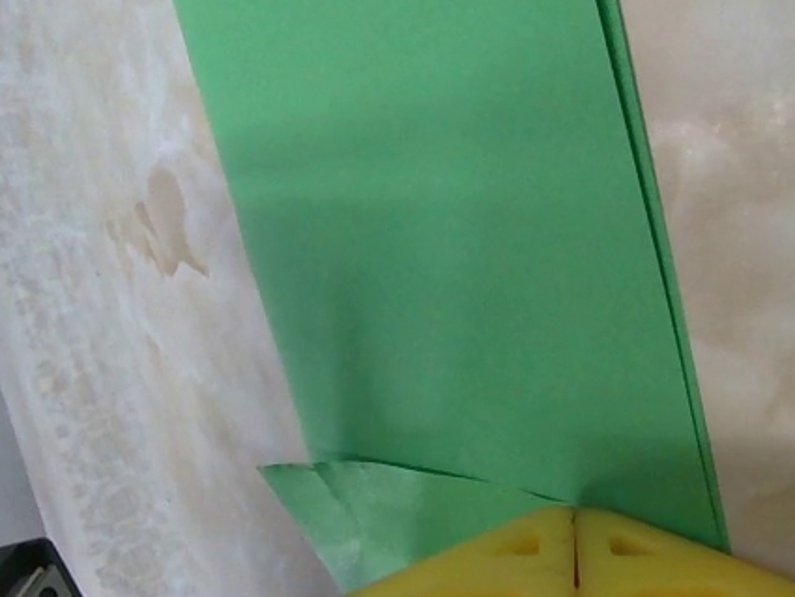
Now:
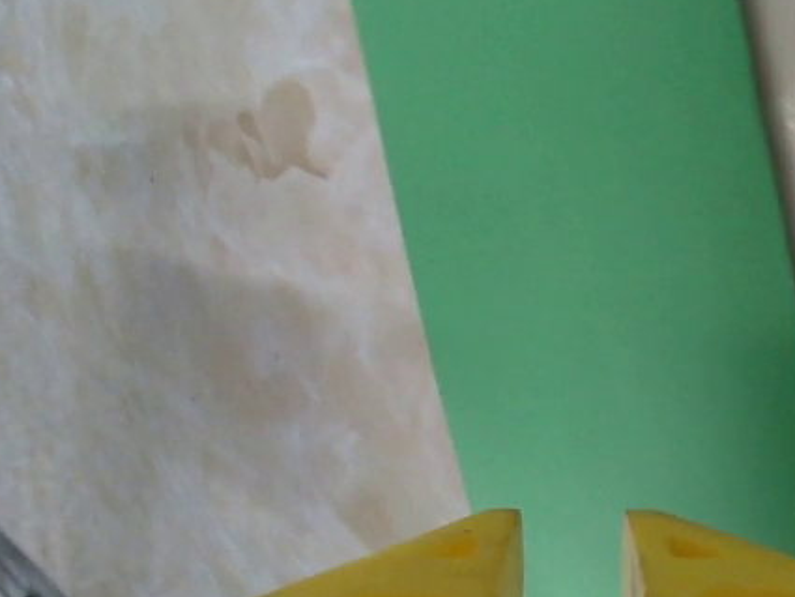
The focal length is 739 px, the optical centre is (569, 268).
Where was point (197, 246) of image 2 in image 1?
[139, 345]
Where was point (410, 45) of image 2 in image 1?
[237, 120]
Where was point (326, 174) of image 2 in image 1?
[206, 272]
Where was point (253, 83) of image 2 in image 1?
[138, 171]
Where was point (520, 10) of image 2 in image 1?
[316, 65]
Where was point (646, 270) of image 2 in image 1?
[494, 405]
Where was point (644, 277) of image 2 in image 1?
[494, 415]
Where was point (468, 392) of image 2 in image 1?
[362, 533]
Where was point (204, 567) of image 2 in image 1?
out of view
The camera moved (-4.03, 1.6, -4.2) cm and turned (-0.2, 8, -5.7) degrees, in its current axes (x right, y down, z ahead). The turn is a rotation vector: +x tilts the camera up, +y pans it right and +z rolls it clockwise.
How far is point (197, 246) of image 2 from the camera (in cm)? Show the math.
Match in image 1: (139, 345)
Lens distortion: small
Without the rotation = (139, 345) rotated by (0.2, -8, 5.7) degrees = (-18, 297)
Shift in x = -18 - 197 = -215 px
Pixels from centre = -18 - 569 = -587 px
Depth = (focal length · move right - pixels from centre · move ahead) / shift = (739 · (-4.03) - (-587) · (-4.2)) / (-215) = (-2978.17 - 2465.4) / (-215) = -5443.57 / (-215) = 25.3 cm
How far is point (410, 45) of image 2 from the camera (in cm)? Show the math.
Match in image 1: (237, 120)
Lens distortion: small
Without the rotation = (237, 120) rotated by (0.2, -8, 5.7) degrees = (122, 66)
Shift in x = 122 - 410 = -288 px
Pixels from centre = 122 - 569 = -447 px
Depth = (focal length · move right - pixels from centre · move ahead) / shift = (739 · (-4.03) - (-447) · (-4.2)) / (-288) = (-2978.17 - 1877.4) / (-288) = -4855.57 / (-288) = 16.9 cm
